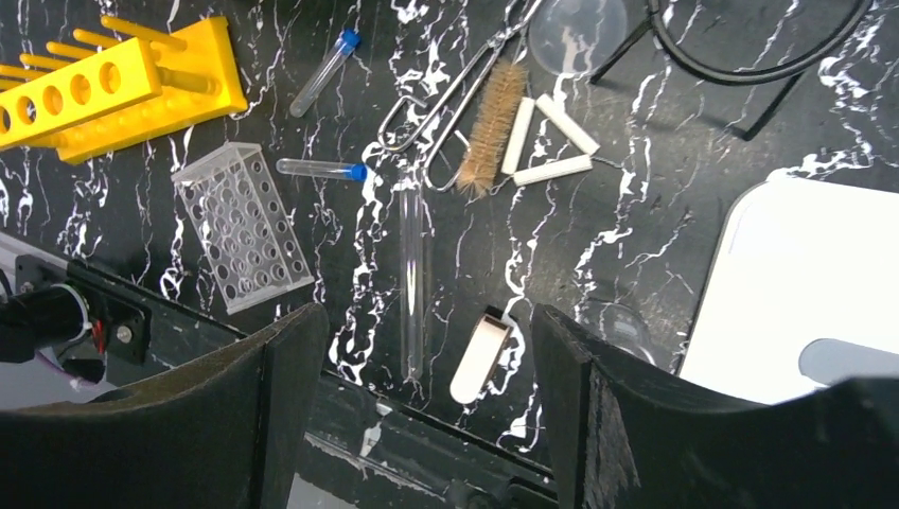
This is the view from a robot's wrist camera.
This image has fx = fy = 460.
Question: What distance along the pointing axis separates the jaws from the brush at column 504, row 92?
Answer: 211mm

Question: The brush sits on which side of the fingers, left or right?
Answer: Right

